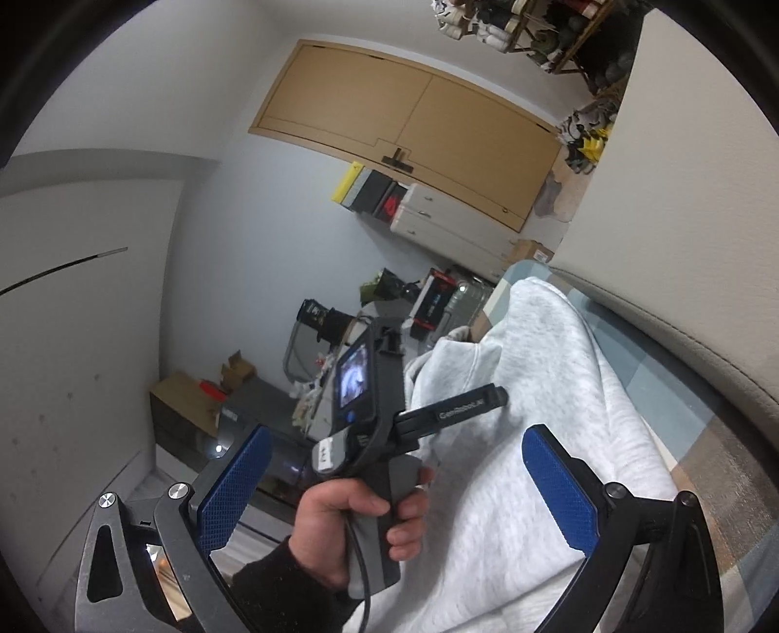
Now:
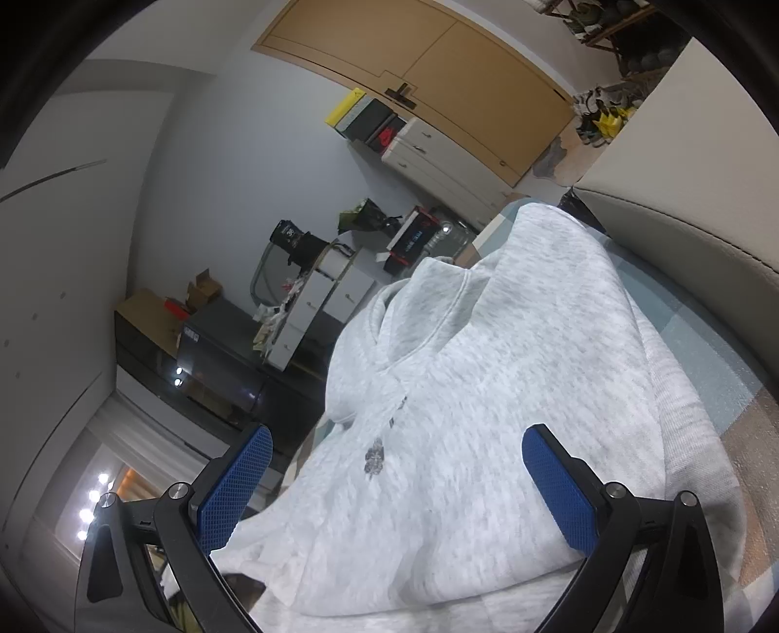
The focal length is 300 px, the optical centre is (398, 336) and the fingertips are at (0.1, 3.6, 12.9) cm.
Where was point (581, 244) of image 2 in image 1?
[560, 317]
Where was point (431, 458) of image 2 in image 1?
[462, 511]
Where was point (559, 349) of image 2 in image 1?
[550, 411]
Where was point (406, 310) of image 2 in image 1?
[431, 386]
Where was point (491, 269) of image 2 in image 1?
[499, 339]
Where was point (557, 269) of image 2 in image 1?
[548, 340]
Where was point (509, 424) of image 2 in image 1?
[518, 476]
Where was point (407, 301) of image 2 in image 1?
[430, 379]
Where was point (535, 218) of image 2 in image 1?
[524, 297]
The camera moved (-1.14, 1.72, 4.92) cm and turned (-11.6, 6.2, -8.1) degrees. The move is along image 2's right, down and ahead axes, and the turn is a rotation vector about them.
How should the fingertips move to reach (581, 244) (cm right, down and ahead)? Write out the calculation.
In image 1: (560, 317)
Lens distortion: too large to triangulate
Depth ≈ 15.2 cm
Right of the camera ≈ 11.2 cm
Down from the camera ≈ -5.6 cm
From the fingertips = (right, down, depth) - fingertips = (11.2, -5.6, 15.2) - (0.1, 3.6, 12.9) = (11.1, -9.2, 2.3) cm
Between the fingers? no
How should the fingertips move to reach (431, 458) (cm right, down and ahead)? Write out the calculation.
In image 1: (462, 511)
Lens distortion: too large to triangulate
Depth ≈ 18.7 cm
Right of the camera ≈ 2.2 cm
Down from the camera ≈ 8.1 cm
From the fingertips = (right, down, depth) - fingertips = (2.2, 8.1, 18.7) - (0.1, 3.6, 12.9) = (2.1, 4.5, 5.8) cm
Between the fingers? no
